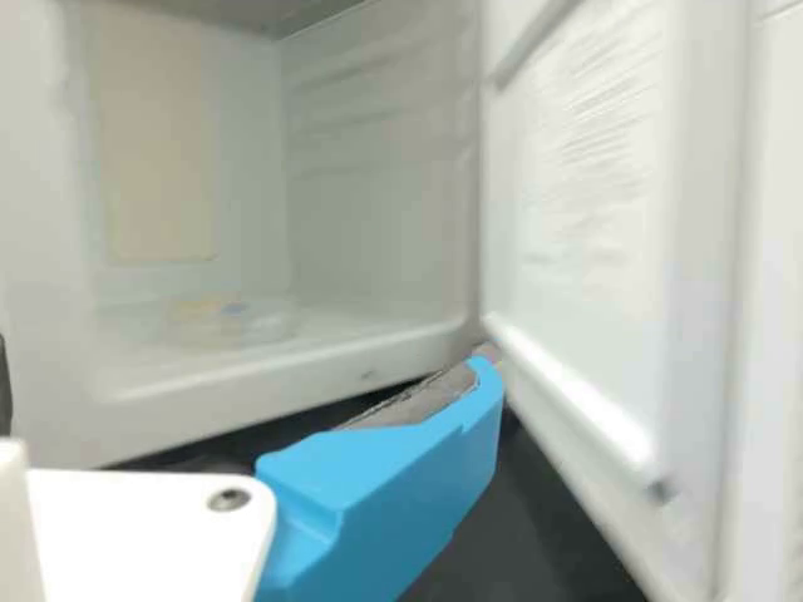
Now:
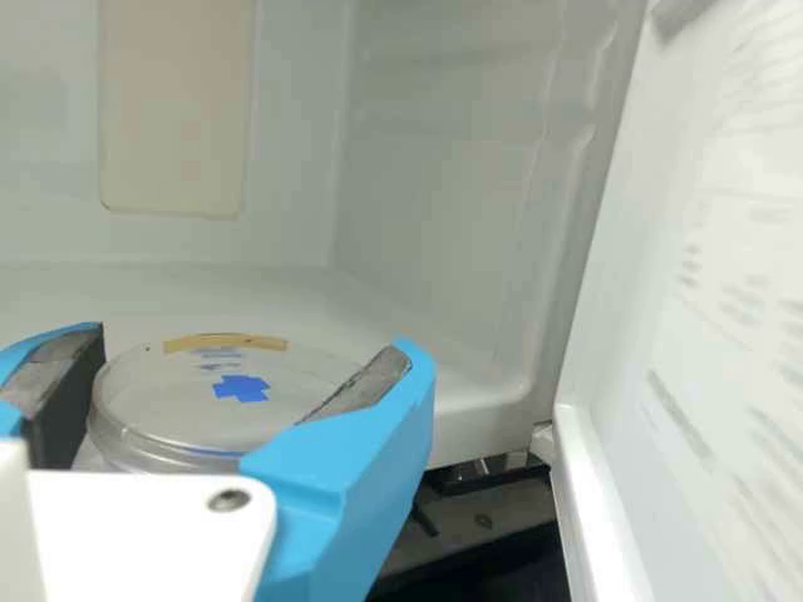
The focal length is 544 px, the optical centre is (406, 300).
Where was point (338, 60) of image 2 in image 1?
[279, 120]
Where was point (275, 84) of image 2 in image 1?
[235, 143]
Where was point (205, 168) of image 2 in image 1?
[191, 213]
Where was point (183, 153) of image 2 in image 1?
[173, 203]
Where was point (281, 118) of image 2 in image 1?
[243, 168]
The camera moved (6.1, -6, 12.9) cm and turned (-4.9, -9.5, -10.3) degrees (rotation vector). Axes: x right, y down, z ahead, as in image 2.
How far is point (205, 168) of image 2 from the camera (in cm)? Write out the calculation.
Same point in image 1: (191, 213)
Lens distortion: small
Corrected for the turn = (191, 213) rotated by (4.9, 9.5, 10.3) degrees = (308, 142)
Shift in x = 308 - 205 = 103 px
Pixels from centre = 308 - 406 = -98 px
Depth = (focal length · move right - pixels from centre · move ahead) / shift = (544 · 6.1 - (-98) · 12.9) / 103 = (3318.4 - (-1264.2)) / 103 = 4582.6 / 103 = 44.5 cm
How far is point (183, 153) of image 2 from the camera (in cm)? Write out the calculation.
Same point in image 1: (173, 203)
Lens distortion: small
Corrected for the turn = (173, 203) rotated by (4.9, 9.5, 10.3) degrees = (293, 129)
Shift in x = 293 - 183 = 110 px
Pixels from centre = 293 - 406 = -113 px
Depth = (focal length · move right - pixels from centre · move ahead) / shift = (544 · 6.1 - (-113) · 12.9) / 110 = (3318.4 - (-1457.7)) / 110 = 4776.1 / 110 = 43.4 cm
